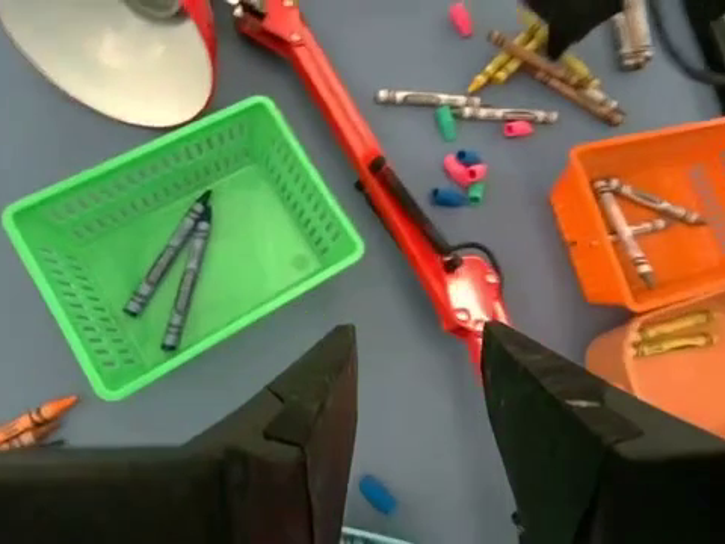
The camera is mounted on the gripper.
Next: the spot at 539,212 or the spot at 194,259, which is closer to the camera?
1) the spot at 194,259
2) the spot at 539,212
1) the spot at 194,259
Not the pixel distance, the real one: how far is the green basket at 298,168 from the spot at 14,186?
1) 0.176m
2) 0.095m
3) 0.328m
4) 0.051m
1) 0.176m
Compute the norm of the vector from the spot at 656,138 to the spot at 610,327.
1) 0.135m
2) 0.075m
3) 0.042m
1) 0.135m
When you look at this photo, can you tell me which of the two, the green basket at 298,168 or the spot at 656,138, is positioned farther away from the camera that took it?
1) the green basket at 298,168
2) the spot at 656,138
2) the spot at 656,138
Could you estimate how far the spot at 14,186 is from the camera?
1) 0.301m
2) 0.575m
1) 0.301m
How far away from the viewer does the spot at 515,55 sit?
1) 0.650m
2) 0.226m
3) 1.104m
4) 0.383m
4) 0.383m
